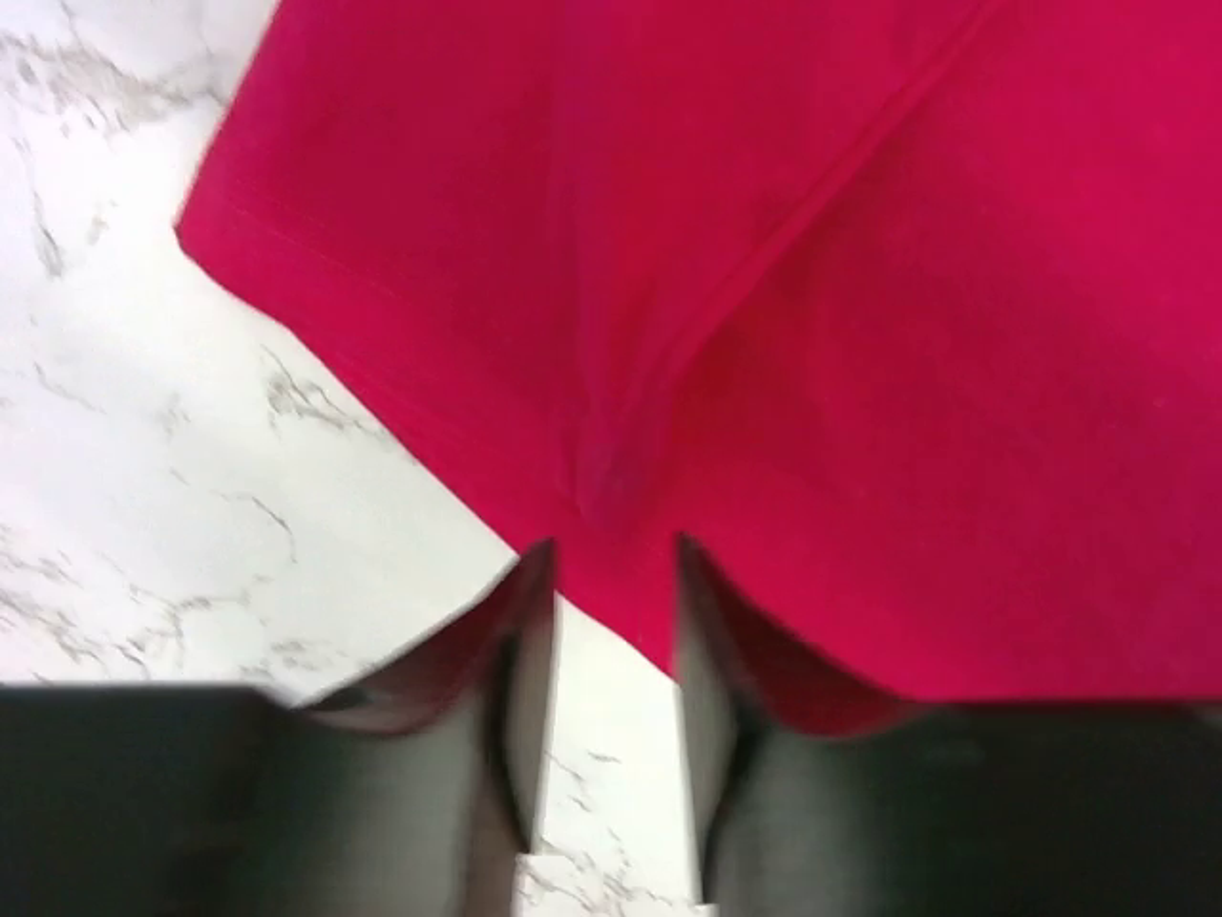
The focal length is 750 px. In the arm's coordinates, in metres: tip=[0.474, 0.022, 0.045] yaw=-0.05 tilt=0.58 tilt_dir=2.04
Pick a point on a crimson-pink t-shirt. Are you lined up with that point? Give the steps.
Crimson-pink t-shirt: pixel (833, 291)
Going straight down, the gripper lands at: (646, 507)
Offset right in the image ≈ 0.037 m
Offset up in the image ≈ 0.049 m
Image right, in the arm's axes = (cos(yaw), sin(yaw)) = (cos(-0.05), sin(-0.05)) = (0.999, -0.050)
Image up, in the arm's axes = (-sin(yaw), cos(yaw)) = (0.050, 0.999)
Move = offset right · image right + offset up · image up = 0.037 · (0.999, -0.050) + 0.049 · (0.050, 0.999) = (0.039, 0.047) m
Target = tip + move = (0.474, 0.022) + (0.039, 0.047) = (0.513, 0.069) m
Distance to move = √(0.039² + 0.047²) = 0.061 m
Lined up (within 0.02 m)? 0.061 ≥ 0.02, so no
